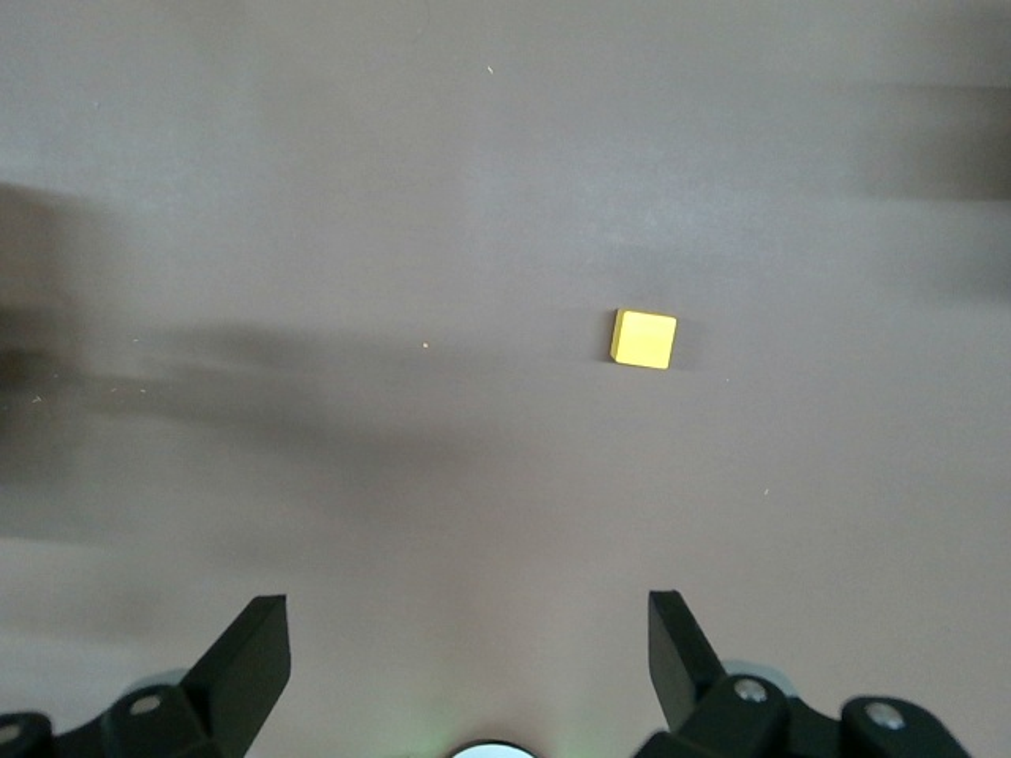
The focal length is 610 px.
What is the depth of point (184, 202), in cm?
62.3
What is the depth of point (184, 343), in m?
0.650
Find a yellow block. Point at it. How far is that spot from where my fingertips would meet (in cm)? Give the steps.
Where the fingertips would meet: at (469, 604), depth ~ 16.4 cm
Yellow block: at (646, 337), depth ~ 57.8 cm
Ahead = object depth - fingertip depth = 57.8 - 16.4 = 41.4 cm
Right of the fingertips ~ 14.1 cm
Down from the fingertips ~ -10.2 cm
Straight-line distance = sqrt(ahead**2 + right**2 + down**2) = sqrt(41.4**2 + 14.1**2 + (-10.2)**2) = 44.9 cm
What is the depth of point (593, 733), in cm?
71.1
